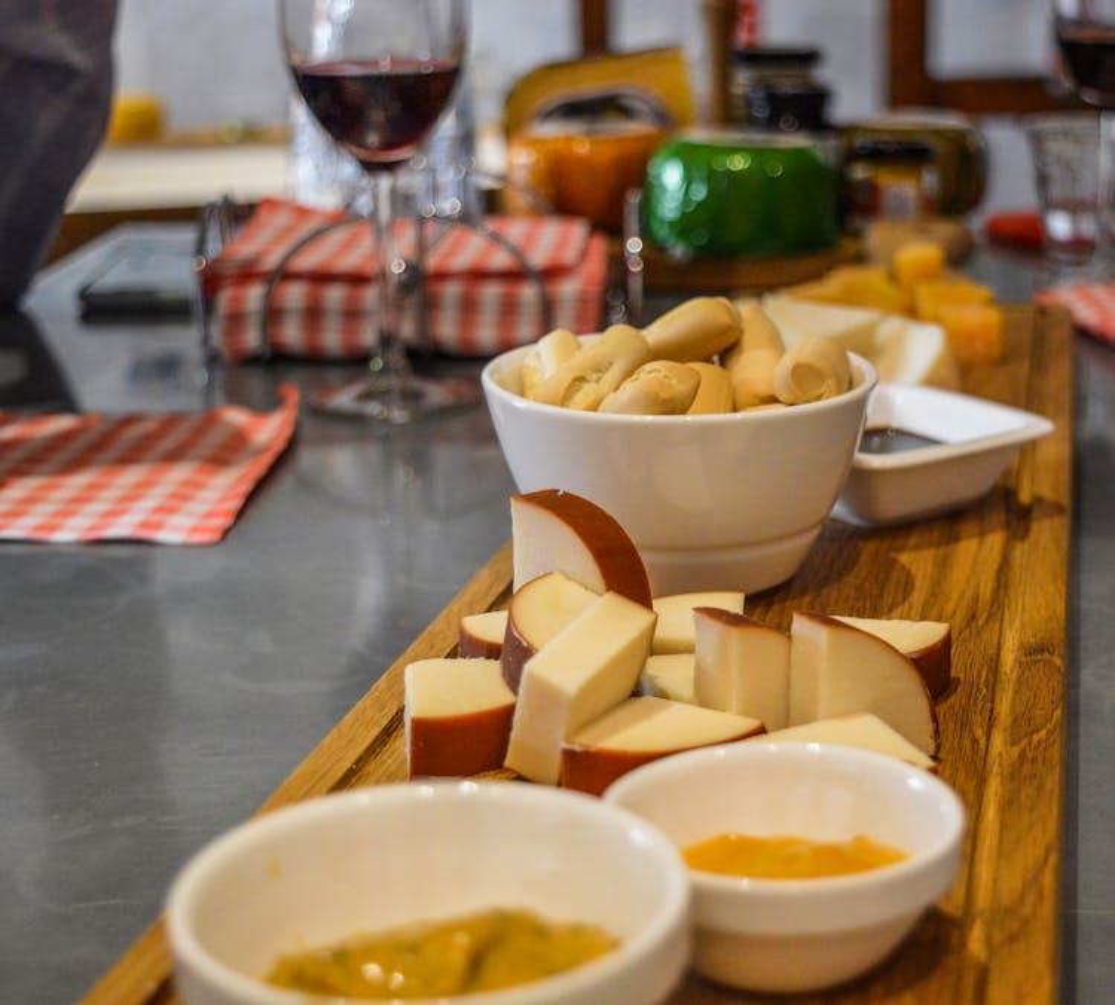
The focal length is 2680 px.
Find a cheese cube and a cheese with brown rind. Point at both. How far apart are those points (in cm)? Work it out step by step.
Cheese cube: at (577, 681), depth ~ 69.5 cm
Cheese with brown rind: at (644, 739), depth ~ 69.4 cm
Difference across the image ~ 2.3 cm
Depth difference = 69.5 - 69.4 = 0.1 cm
Straight-line distance = sqrt(difference across the image**2 + depth difference**2) = sqrt(2.3**2 + 0.1**2) = 2.3 cm
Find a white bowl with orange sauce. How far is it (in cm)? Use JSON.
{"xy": [815, 812], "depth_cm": 65.3}
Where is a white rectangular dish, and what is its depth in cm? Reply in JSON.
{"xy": [934, 463], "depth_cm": 93.8}
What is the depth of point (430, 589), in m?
0.93
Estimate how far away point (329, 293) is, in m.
1.32
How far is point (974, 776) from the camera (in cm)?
72.7
